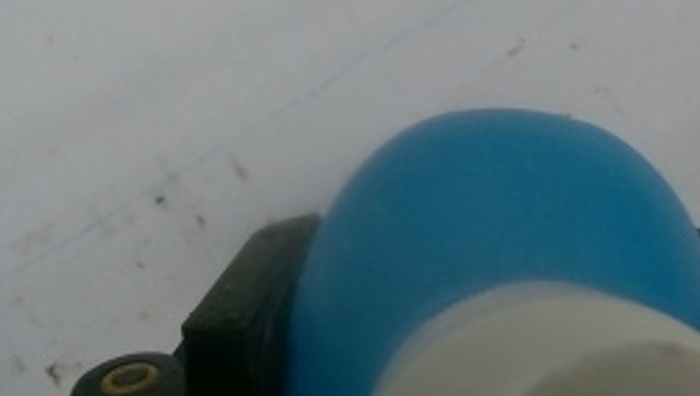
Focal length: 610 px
[INFO] lens-to-spot at pixel x=90, y=244 distance: 23.6 centimetres.
[INFO] range the spot at pixel x=46, y=283 to the spot at pixel x=299, y=96: 11.8 centimetres.
[INFO] the spot at pixel x=299, y=96 distance to camera: 23.1 centimetres.
[INFO] range to the spot at pixel x=46, y=283: 23.8 centimetres.
[INFO] the spot at pixel x=299, y=185 camera distance: 23.0 centimetres.
[INFO] the spot at pixel x=68, y=138 distance from lens: 23.8 centimetres.
[INFO] est. distance the spot at pixel x=140, y=146 to the spot at pixel x=299, y=185: 6.1 centimetres.
[INFO] depth of the spot at pixel x=140, y=146: 23.6 centimetres.
